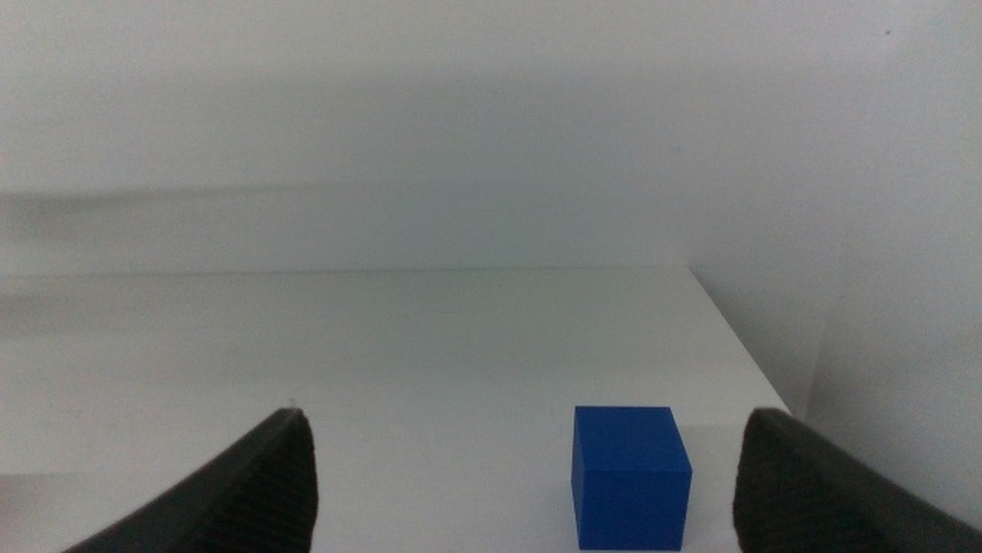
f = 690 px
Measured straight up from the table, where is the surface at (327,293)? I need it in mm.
0 mm.
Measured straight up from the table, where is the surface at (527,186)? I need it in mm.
82 mm.
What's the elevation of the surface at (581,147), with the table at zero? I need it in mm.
117 mm.
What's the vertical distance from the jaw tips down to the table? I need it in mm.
184 mm.
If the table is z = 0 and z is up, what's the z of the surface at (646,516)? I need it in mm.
33 mm.
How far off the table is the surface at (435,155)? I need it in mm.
111 mm.
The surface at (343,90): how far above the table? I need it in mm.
169 mm.
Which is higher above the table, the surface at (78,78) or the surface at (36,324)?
The surface at (78,78).
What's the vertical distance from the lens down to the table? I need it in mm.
262 mm.
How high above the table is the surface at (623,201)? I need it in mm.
66 mm.
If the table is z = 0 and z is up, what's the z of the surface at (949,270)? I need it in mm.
56 mm.
